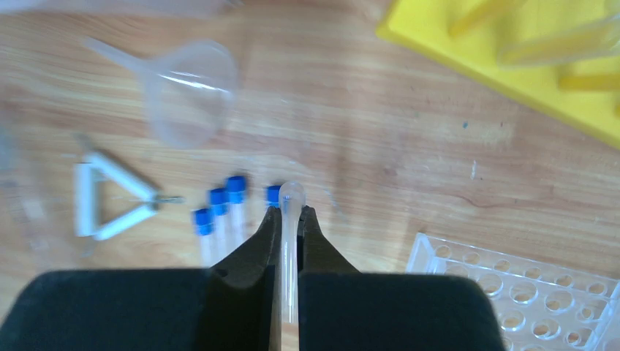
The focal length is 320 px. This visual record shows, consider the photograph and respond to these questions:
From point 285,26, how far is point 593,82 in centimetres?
16.3

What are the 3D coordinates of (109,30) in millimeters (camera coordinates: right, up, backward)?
(-132, 95, -207)

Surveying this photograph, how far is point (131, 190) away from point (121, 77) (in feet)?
0.267

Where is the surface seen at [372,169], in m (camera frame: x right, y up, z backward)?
(0.042, 0.003, -0.204)

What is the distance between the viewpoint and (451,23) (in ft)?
0.539

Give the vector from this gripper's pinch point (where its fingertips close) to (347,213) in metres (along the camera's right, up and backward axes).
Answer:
(0.033, -0.008, -0.065)

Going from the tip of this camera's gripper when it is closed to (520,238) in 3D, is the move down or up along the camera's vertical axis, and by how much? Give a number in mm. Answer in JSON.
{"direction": "down", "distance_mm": 22}

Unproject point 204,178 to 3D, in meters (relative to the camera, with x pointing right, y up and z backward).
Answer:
(-0.073, -0.004, -0.224)

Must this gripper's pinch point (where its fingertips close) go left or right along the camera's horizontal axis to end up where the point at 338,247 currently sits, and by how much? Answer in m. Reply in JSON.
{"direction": "right", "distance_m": 0.028}

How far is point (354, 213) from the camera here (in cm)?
21.3

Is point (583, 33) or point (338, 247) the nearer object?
point (583, 33)

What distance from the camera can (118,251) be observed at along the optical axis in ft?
0.823

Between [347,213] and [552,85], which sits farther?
[347,213]

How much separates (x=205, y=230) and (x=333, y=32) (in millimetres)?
157

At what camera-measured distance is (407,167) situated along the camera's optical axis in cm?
20.0

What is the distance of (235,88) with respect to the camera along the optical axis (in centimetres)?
20.3

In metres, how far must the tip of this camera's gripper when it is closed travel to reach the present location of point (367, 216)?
0.079

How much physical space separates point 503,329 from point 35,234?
37.0cm

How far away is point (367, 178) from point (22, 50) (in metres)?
0.258

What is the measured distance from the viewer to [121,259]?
0.829 ft

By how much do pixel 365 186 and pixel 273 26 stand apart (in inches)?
4.54

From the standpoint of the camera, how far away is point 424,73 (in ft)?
0.608

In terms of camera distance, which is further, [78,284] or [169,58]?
[169,58]

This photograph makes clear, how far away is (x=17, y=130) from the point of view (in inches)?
9.36

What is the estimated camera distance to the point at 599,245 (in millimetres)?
194

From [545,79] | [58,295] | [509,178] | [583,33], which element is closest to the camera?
[58,295]

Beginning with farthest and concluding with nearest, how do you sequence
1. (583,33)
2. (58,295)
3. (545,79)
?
(545,79) > (583,33) > (58,295)
